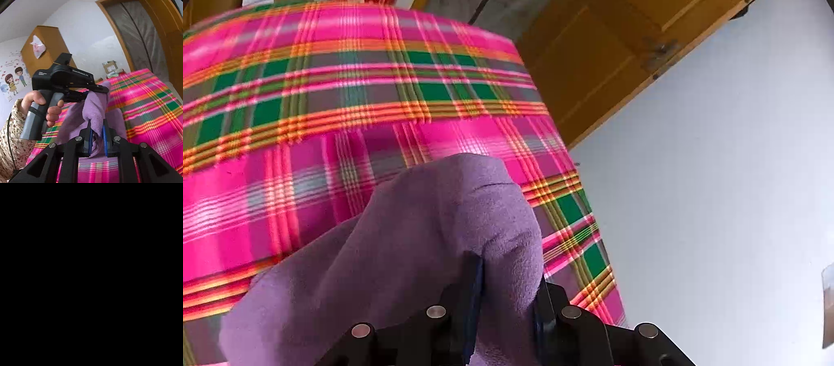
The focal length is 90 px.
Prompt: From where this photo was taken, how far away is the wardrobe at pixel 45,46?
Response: Close to 42.3 inches.

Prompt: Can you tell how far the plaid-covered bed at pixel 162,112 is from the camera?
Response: Maybe 7.0 inches.

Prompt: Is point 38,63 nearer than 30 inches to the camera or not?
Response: No

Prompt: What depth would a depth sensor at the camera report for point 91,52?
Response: About 58.4 inches.

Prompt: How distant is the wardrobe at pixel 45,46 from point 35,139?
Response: The distance is about 54.6 inches.

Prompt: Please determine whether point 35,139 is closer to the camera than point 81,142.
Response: No

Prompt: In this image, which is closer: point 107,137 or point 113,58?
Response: Point 107,137 is closest.

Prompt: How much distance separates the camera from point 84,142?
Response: Maybe 2.9 inches.

